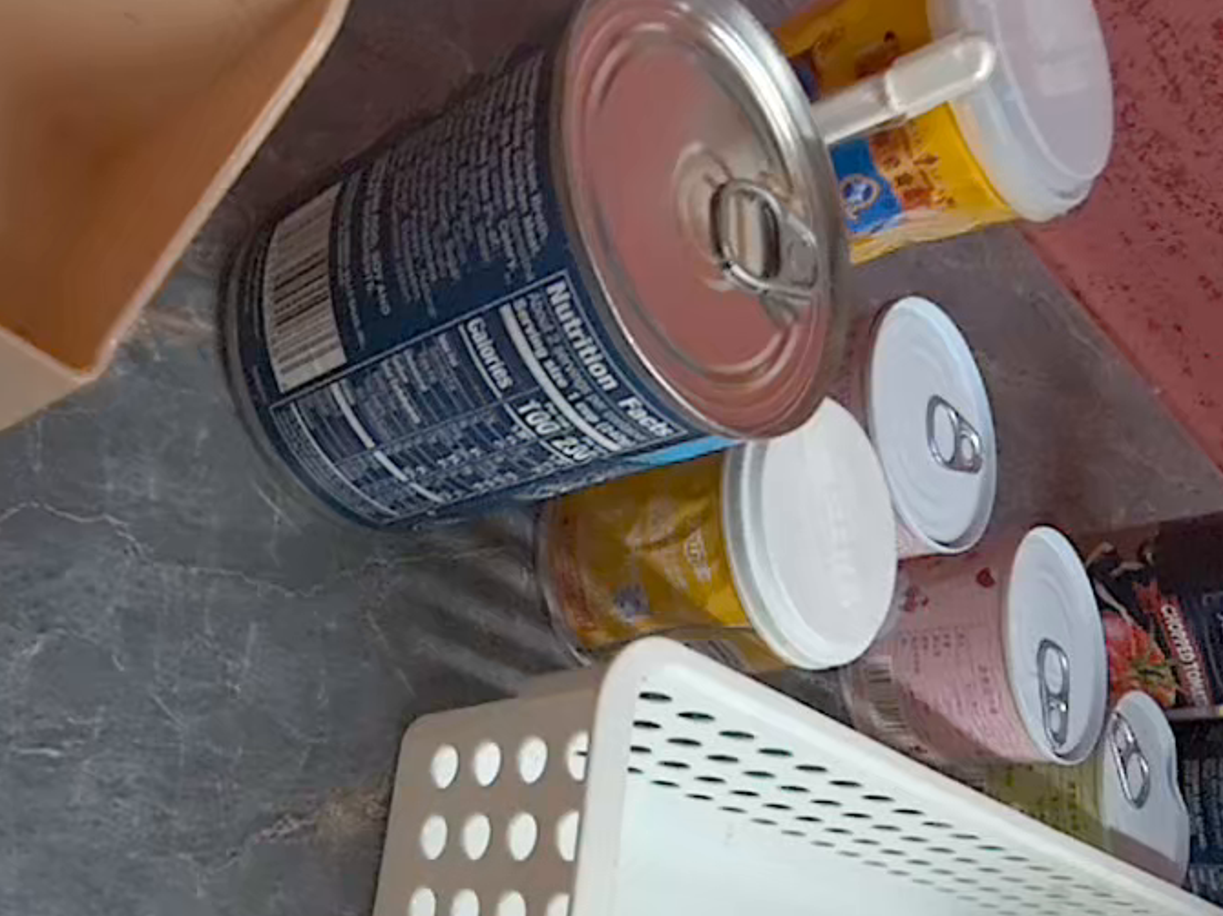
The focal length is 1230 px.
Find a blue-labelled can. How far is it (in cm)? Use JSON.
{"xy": [546, 305], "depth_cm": 21.4}
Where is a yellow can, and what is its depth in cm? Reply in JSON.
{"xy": [997, 161], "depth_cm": 25.9}
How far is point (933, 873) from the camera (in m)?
0.397
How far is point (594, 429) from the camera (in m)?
0.231
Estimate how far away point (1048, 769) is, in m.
0.440
